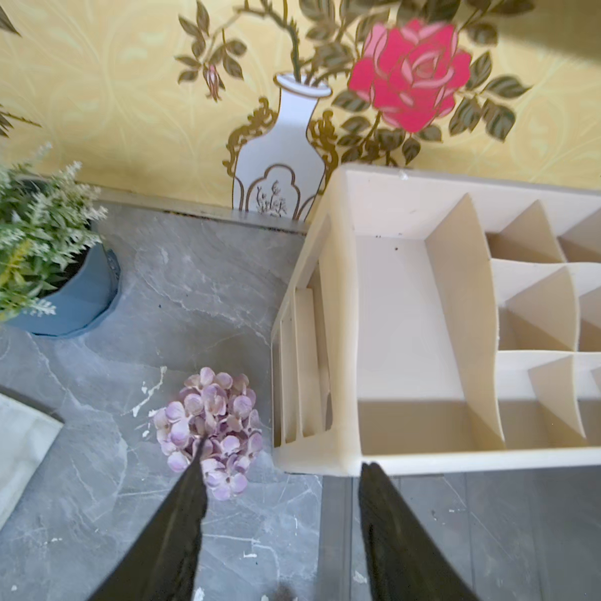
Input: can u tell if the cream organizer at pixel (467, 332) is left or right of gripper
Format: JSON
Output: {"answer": "right"}
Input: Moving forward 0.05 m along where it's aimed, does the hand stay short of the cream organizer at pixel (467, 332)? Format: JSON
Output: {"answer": true}
